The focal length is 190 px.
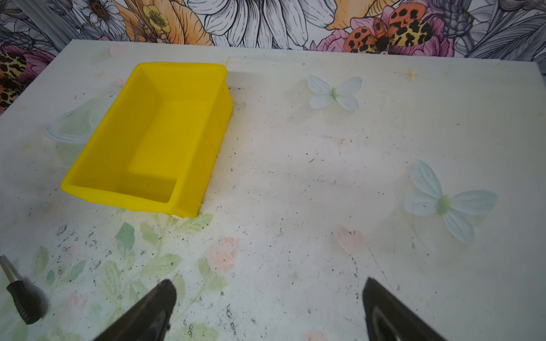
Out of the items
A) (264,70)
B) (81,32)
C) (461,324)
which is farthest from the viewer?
(81,32)

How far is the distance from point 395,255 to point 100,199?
39.0 centimetres

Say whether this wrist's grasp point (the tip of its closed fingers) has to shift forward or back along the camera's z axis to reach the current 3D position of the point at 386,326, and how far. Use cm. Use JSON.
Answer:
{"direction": "back", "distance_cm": 2.0}

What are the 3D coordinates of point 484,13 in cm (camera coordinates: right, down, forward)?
(36.3, -26.1, 32.2)

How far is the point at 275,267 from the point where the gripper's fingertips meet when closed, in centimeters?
17.6

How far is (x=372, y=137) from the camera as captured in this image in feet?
1.044

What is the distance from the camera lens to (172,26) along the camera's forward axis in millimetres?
484

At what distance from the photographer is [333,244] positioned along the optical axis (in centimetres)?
26.1

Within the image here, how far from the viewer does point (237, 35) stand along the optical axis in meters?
0.461

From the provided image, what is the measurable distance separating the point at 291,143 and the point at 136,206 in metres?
0.243

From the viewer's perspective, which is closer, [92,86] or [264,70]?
[264,70]

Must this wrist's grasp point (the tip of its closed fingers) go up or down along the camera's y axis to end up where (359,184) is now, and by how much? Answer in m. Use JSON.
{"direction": "up", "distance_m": 0.042}

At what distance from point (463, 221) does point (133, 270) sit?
46.5 centimetres

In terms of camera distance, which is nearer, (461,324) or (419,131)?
(461,324)

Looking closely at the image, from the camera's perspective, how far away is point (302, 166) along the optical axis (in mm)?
313

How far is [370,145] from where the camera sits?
31.4cm

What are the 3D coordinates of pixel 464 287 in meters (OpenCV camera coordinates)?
(0.233, 0.120, 0.226)

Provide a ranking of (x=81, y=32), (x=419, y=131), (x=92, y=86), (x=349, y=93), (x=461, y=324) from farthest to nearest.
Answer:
(x=81, y=32) > (x=92, y=86) > (x=349, y=93) > (x=419, y=131) > (x=461, y=324)

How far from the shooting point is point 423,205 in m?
0.267

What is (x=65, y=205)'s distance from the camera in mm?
338

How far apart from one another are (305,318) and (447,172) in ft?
0.919

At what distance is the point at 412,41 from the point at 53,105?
812 millimetres

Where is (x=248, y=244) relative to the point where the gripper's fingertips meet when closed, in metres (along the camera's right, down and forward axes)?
(-0.027, 0.039, 0.180)

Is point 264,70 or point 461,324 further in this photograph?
point 264,70

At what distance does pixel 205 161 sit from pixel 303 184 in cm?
15.6

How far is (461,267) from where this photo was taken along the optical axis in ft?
0.766

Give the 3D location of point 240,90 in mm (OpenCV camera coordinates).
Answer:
(-59, -172, 399)
